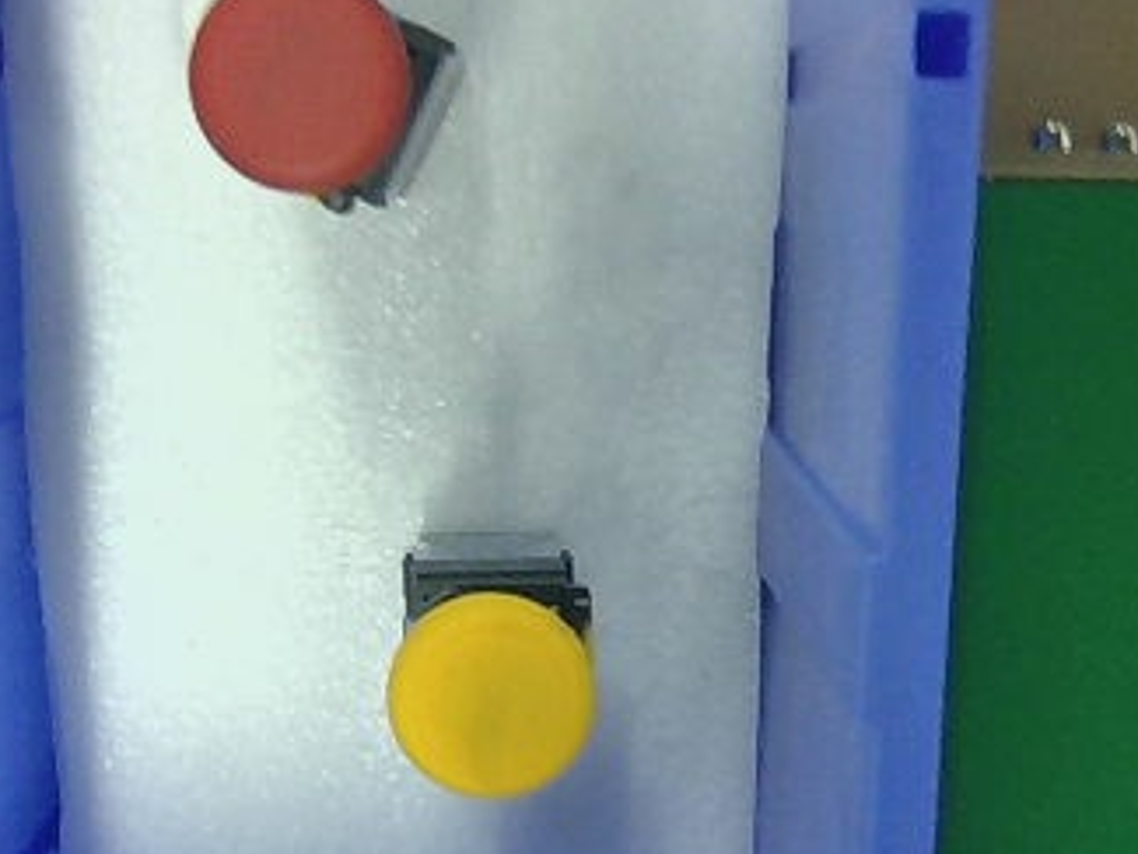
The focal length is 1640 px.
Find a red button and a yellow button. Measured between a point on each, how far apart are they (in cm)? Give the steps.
Red button: pixel (295, 50), depth ≈ 28.5 cm
Yellow button: pixel (491, 687), depth ≈ 30.3 cm
Gap in the image plane ≈ 11.9 cm
Depth gap = 30.3 - 28.5 = 1.8 cm
Distance = √(gap in the image plane² + depth gap²) = √(11.9² + 1.8²) = 12.0 cm
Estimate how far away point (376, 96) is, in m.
0.287
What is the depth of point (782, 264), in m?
0.357
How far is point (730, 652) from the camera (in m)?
0.384
